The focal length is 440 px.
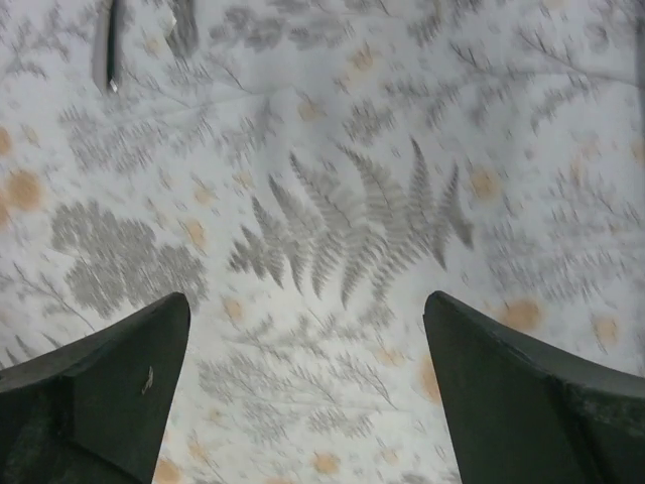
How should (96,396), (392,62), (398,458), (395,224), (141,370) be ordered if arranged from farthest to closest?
(398,458) → (395,224) → (392,62) → (141,370) → (96,396)

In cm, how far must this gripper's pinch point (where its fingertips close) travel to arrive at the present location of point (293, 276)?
13.6

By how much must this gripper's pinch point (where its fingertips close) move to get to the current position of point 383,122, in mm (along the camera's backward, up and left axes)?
(-99, 87, -40)

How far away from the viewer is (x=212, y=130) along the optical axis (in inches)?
10.71

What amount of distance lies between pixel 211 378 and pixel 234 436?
0.163ft

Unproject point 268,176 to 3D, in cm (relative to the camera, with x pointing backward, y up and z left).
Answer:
(-27.1, 4.0, 3.4)

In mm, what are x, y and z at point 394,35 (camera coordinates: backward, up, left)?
(-236, 111, -39)

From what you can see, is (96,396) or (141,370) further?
(141,370)

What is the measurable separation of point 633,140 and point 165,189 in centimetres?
27.1

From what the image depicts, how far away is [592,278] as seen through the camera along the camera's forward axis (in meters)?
0.244

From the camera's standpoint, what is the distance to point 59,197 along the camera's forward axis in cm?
31.0

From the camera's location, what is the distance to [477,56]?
230 millimetres

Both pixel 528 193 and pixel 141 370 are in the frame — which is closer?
pixel 141 370

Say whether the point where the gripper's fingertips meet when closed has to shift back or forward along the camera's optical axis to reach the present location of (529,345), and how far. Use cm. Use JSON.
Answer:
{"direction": "back", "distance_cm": 5.3}

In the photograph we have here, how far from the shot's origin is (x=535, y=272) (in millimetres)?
250

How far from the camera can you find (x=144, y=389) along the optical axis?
10.8 centimetres

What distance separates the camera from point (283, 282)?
0.286 m

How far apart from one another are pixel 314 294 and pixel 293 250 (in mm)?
32

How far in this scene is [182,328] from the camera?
0.141 meters

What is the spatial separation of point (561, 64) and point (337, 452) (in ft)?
0.914

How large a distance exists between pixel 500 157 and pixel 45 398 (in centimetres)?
23.3

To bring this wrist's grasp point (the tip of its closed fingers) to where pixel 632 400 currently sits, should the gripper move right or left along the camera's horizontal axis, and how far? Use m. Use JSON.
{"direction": "right", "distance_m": 0.045}

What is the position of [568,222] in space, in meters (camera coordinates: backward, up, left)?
(-0.240, 0.011, -0.134)

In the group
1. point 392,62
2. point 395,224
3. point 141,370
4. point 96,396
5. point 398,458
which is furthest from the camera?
point 398,458

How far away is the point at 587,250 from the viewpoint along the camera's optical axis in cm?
24.1

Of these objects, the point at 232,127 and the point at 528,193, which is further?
the point at 232,127

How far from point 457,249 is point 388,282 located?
4.5cm
